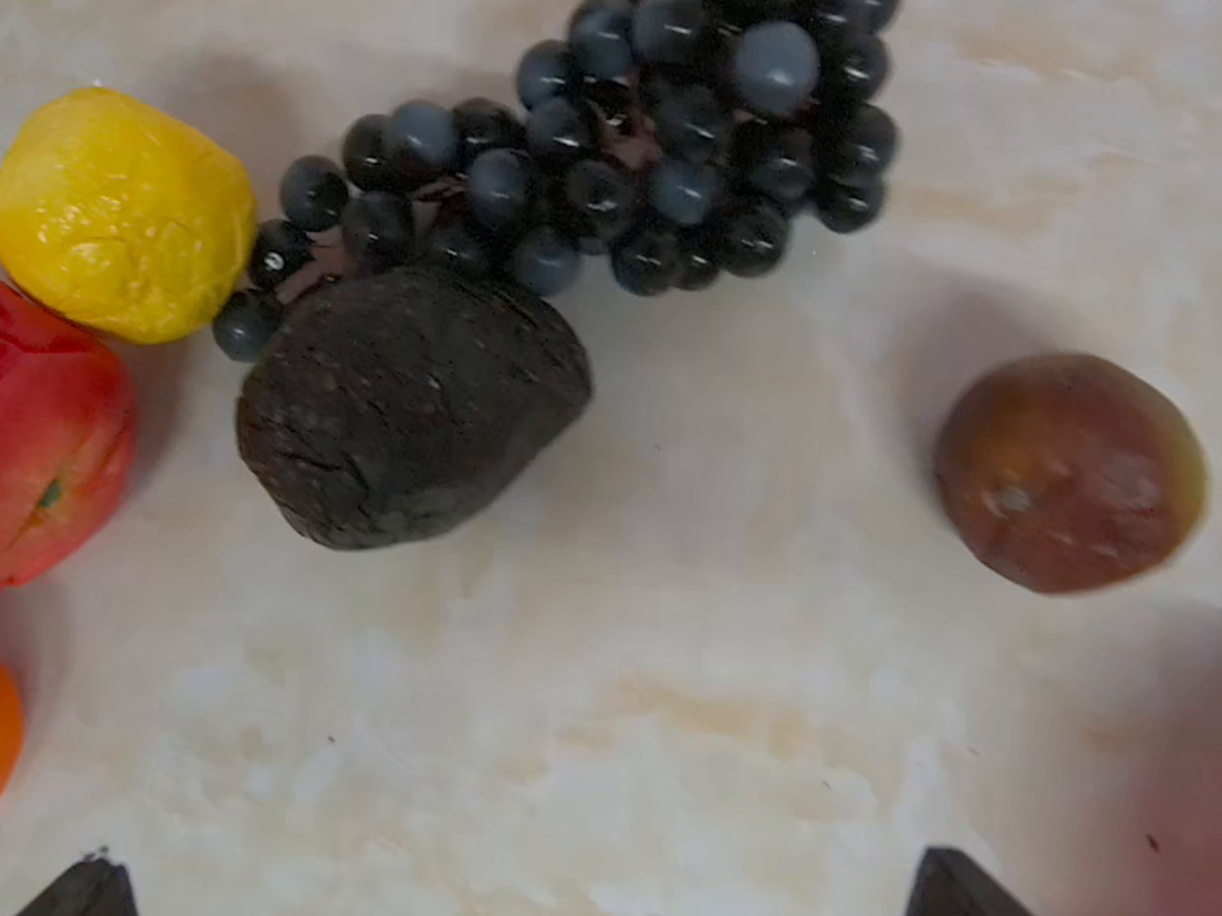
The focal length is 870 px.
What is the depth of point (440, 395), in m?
0.178
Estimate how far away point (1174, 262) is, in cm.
23.7
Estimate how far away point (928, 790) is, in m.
0.208
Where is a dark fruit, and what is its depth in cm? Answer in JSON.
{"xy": [1071, 461], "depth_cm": 18.1}
